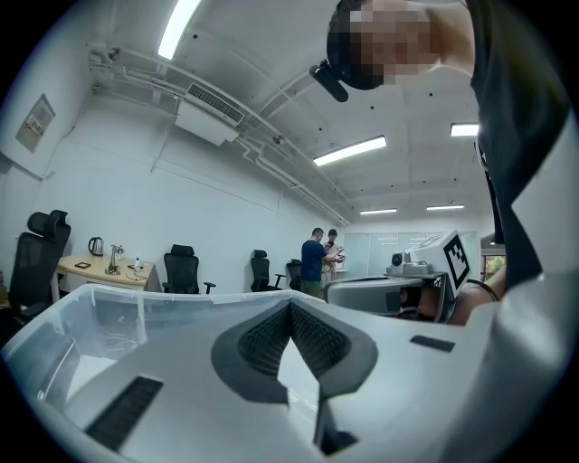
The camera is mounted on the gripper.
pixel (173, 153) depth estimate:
64 in
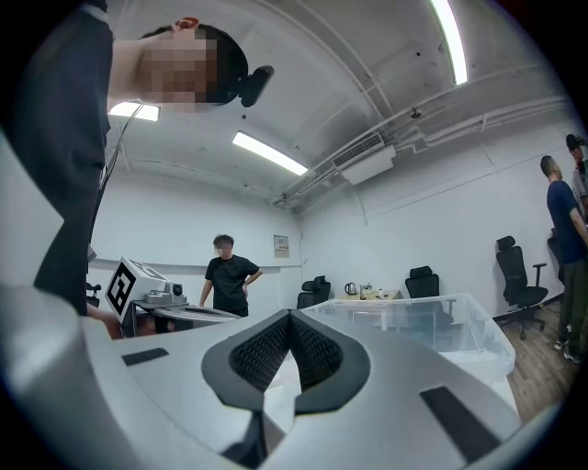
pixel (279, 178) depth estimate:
114 in
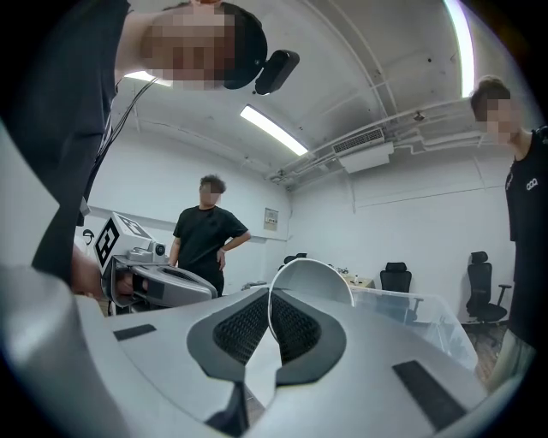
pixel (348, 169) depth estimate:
91 in
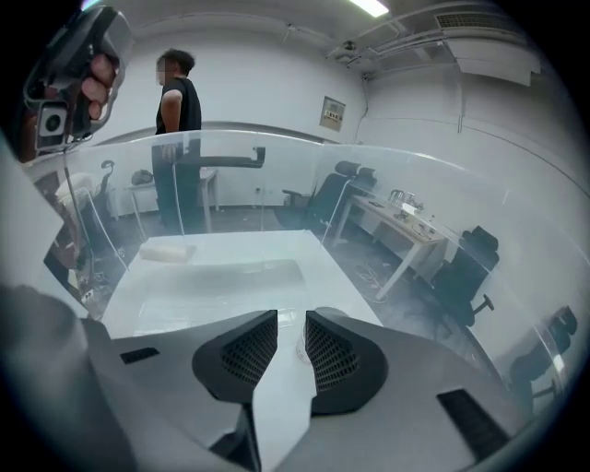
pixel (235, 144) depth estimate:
8 in
